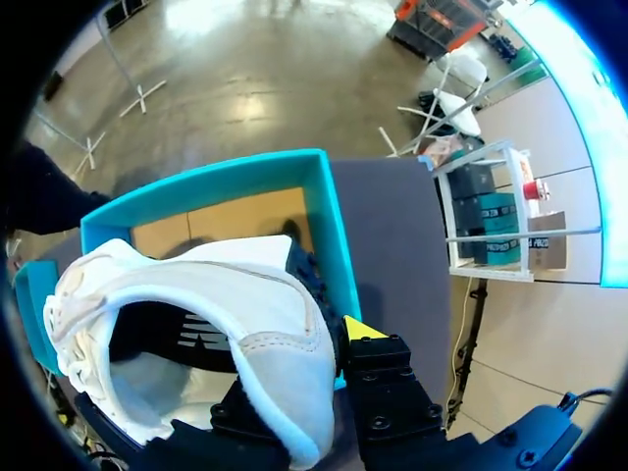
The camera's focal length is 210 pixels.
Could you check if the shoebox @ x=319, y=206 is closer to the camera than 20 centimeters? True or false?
false
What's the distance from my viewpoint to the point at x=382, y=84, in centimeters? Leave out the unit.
137.8
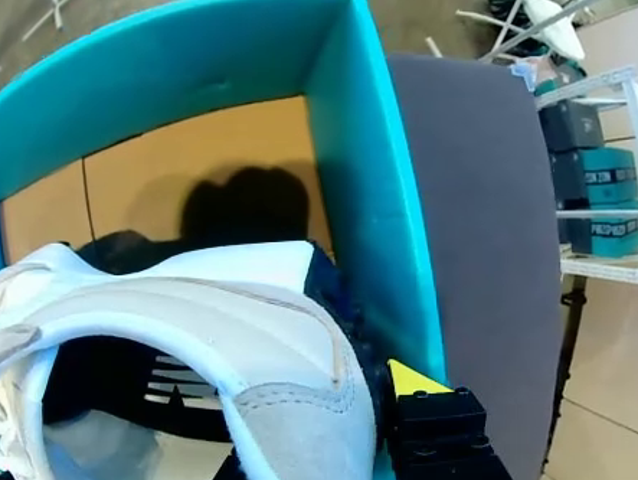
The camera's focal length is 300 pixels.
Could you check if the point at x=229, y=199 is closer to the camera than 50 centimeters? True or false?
true
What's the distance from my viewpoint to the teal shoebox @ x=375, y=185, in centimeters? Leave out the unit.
14.7
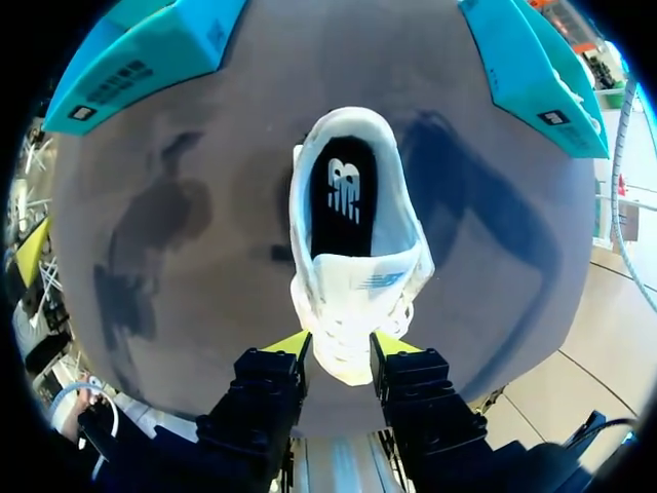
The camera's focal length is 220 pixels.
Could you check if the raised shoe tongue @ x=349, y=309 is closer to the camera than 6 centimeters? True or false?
false
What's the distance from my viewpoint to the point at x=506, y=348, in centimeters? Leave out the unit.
34.8
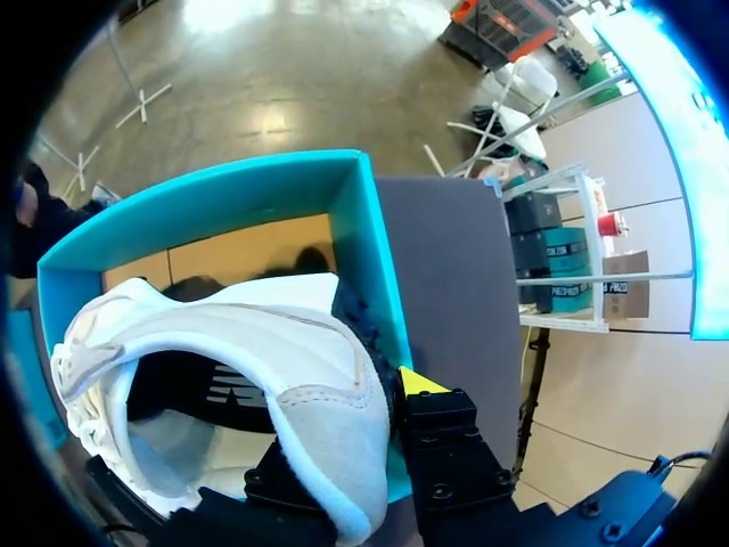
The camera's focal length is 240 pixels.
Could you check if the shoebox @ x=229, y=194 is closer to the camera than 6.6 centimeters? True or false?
false
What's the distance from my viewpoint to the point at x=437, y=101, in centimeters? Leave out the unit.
137.0
